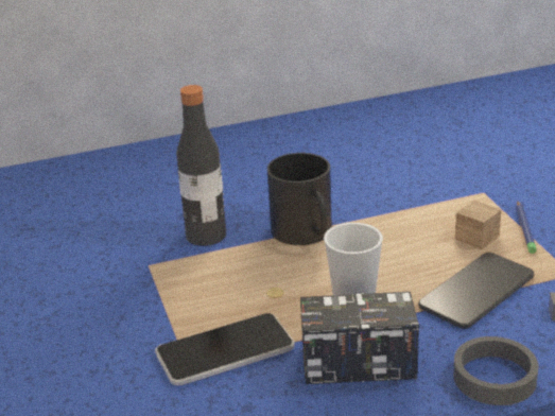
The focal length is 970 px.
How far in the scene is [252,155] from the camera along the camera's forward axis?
1.63 meters

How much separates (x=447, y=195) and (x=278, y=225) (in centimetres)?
27.8

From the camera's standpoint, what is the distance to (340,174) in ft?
5.11

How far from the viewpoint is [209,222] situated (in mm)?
1375

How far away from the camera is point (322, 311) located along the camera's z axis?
1.11 m

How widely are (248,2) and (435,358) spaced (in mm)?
749

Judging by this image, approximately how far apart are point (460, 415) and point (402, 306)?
13.5cm

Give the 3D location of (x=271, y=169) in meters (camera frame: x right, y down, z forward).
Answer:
(-0.009, -0.055, 1.384)

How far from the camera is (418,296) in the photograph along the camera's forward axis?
126.2 cm

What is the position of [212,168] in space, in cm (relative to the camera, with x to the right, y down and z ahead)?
(-8.9, -5.5, 133.8)

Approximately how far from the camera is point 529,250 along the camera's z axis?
52.42 inches

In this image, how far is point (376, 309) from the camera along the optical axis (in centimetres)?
111.4

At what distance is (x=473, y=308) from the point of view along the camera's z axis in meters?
1.22

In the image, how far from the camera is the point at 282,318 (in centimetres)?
123.5

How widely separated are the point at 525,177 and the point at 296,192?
0.40 meters

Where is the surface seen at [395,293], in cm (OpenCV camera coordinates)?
(13.7, 9.9, 113.9)

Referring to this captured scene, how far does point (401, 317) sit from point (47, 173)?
2.477 ft

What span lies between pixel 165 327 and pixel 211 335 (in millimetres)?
71
